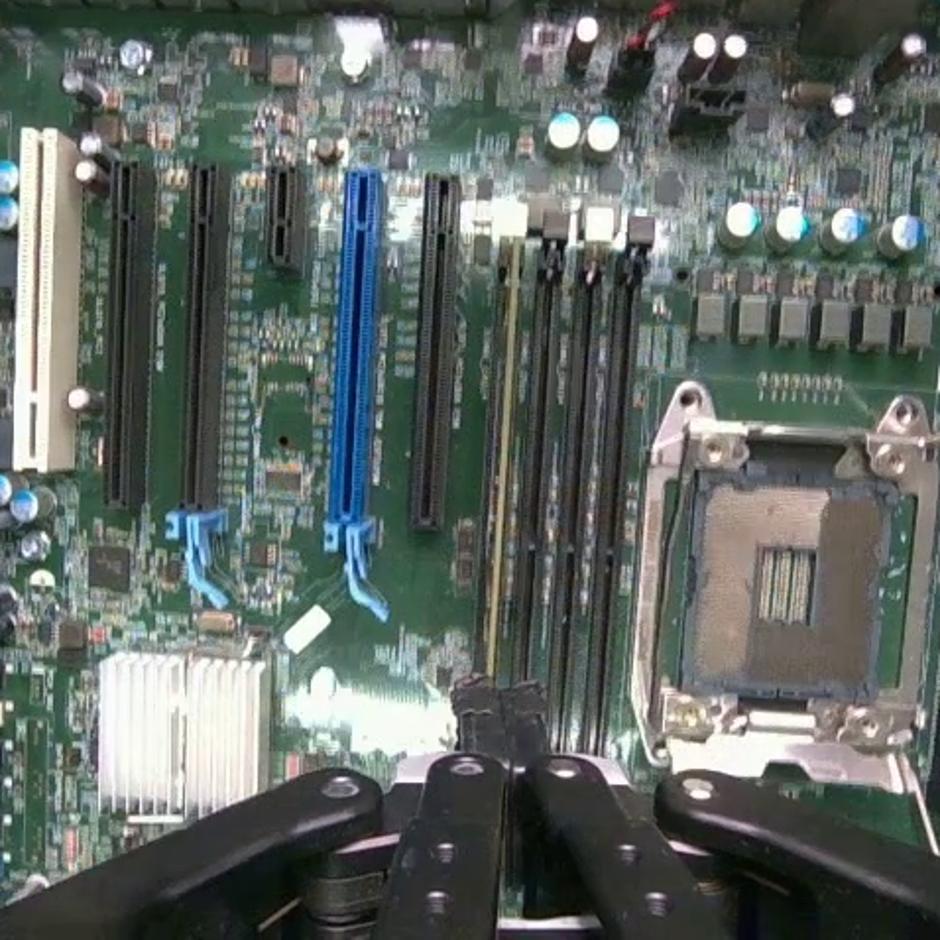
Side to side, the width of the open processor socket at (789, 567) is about 7.8cm.
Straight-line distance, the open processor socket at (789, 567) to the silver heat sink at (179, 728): 16.8cm.
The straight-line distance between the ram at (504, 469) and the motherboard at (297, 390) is 5.9cm.
